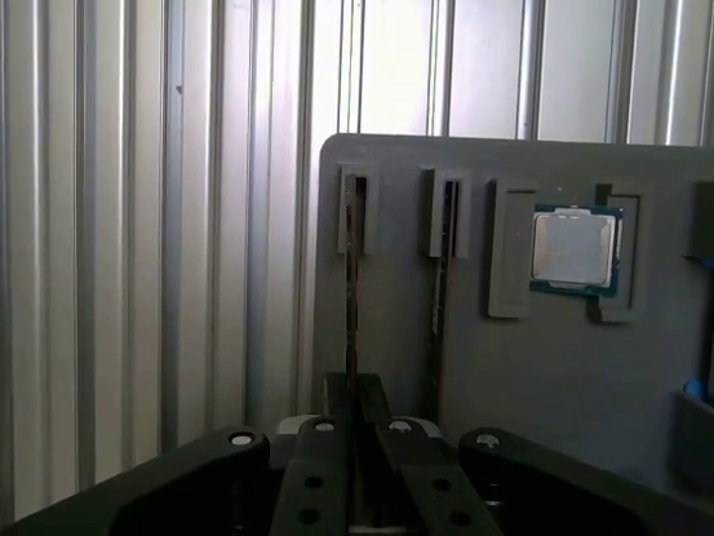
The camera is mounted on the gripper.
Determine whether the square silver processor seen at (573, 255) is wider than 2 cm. Yep.
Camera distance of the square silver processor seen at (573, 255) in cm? 21.1
